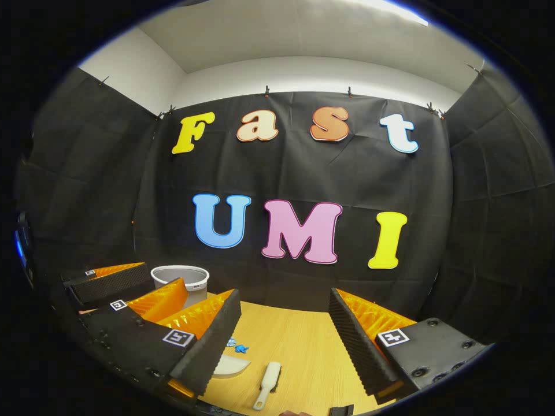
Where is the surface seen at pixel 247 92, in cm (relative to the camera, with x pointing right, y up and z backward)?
(-24.1, 103.1, -117.1)

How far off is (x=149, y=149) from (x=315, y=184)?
48.79 inches

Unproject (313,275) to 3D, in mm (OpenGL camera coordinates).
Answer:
(178, -380, -845)

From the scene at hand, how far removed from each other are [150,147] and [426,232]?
190.1cm

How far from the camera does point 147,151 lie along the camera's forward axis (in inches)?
42.59

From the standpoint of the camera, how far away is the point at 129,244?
2.923ft

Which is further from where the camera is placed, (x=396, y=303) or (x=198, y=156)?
(x=198, y=156)

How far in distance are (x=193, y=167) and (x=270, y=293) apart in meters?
0.934

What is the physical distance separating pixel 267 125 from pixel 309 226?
26.59 inches

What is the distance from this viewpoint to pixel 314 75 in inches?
41.91

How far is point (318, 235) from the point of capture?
850 mm

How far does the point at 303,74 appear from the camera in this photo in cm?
109.0

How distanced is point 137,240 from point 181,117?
1069mm

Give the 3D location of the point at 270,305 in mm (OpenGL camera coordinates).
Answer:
(-38, -595, -872)

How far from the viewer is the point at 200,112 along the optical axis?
109.2 cm

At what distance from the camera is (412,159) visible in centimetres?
77.6

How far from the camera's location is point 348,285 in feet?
2.642

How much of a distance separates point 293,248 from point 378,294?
1.804 ft

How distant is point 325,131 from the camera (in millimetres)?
889

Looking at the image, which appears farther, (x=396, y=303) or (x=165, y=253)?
(x=165, y=253)
